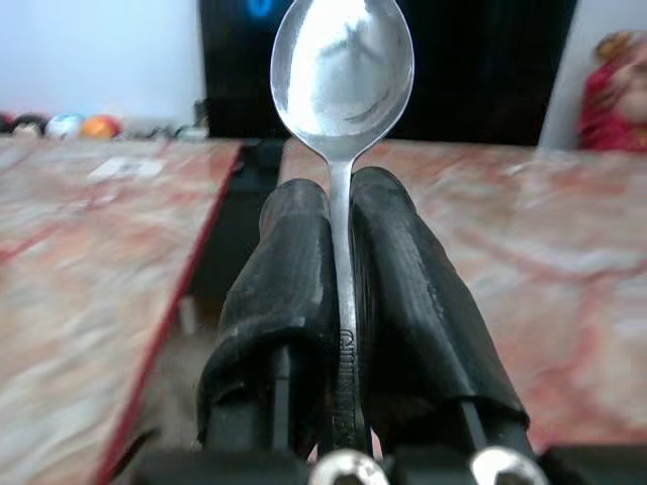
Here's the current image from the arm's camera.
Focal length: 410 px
For this image, determine the depth of the spoon near (342, 61). Round it.
Answer: 5 inches
Between point (154, 221) and the spoon near (342, 61), how far is it? Round it.
Answer: 16 inches
What's the depth to point (148, 260)? Round it.
Answer: 16 inches
distance from camera to point (622, 286)? Round it.
Answer: 15 inches
Let me check the distance from point (42, 341) to point (382, 18). Round it.
Answer: 12 inches
dist point (592, 392) to point (146, 308)? Round it.
Answer: 13 inches
How far into the scene is point (42, 341), counting from the camera? Round it.
Answer: 11 inches
